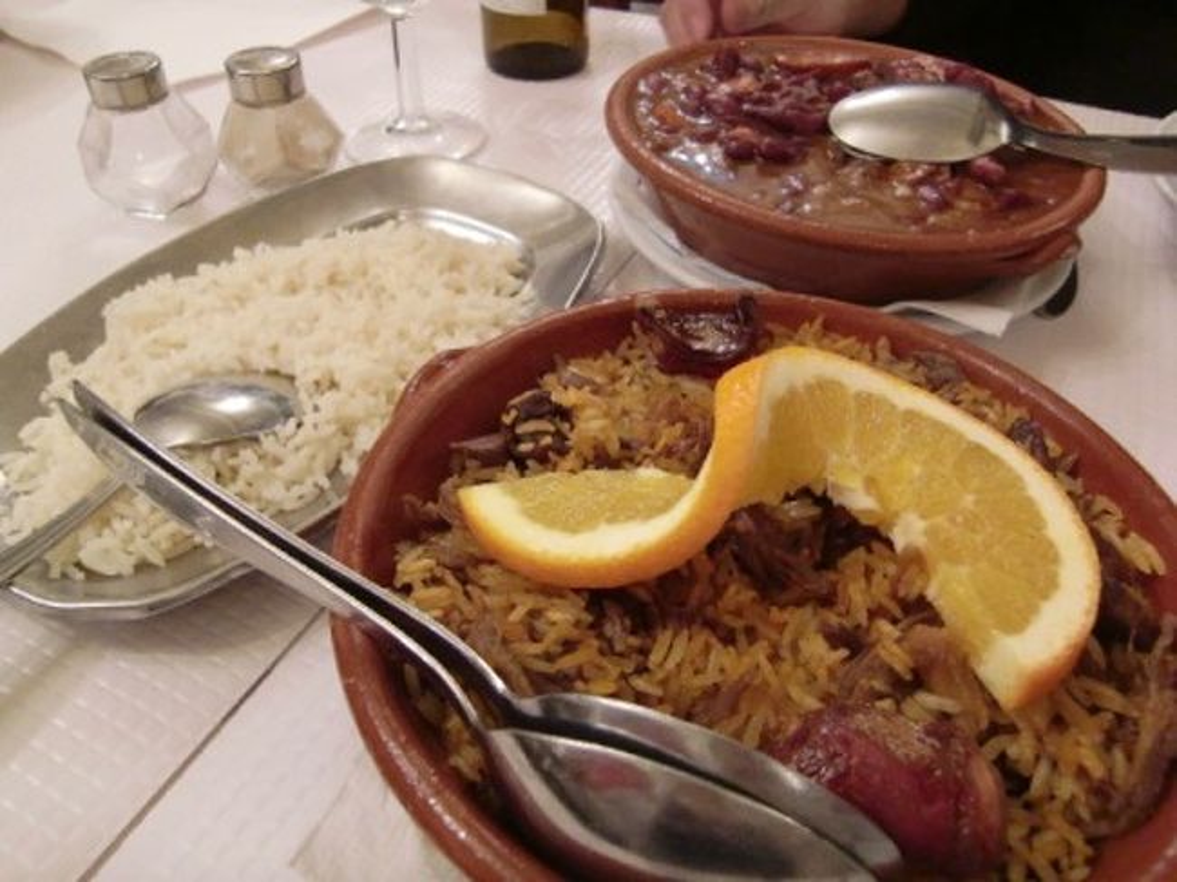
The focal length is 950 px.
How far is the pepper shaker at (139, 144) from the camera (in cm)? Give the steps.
Edges: (147, 51), (147, 218)
Actual size ≈ 7.4 cm
Apparent size = 218 - 51 = 167 px
Depth = focal length × actual size / apparent size = 950 × 7.4 / 167 = 42.1 cm
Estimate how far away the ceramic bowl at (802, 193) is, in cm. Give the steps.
Edges: (603, 112), (1104, 196)
Actual size ≈ 23.1 cm
Apparent size = √((1104 - 603)² + (196 - 112)²) = 508 px
Depth = focal length × actual size / apparent size = 950 × 23.1 / 508 = 43.2 cm
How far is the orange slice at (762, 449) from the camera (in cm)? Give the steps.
Edges: (462, 489), (1081, 653)
Actual size ≈ 15.9 cm
Apparent size = √((1081 - 462)² + (653 - 489)²) = 640 px
Depth = focal length × actual size / apparent size = 950 × 15.9 / 640 = 23.6 cm
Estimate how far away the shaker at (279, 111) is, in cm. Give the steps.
Edges: (274, 46), (274, 191)
Actual size ≈ 6.9 cm
Apparent size = 191 - 46 = 145 px
Depth = focal length × actual size / apparent size = 950 × 6.9 / 145 = 45.2 cm
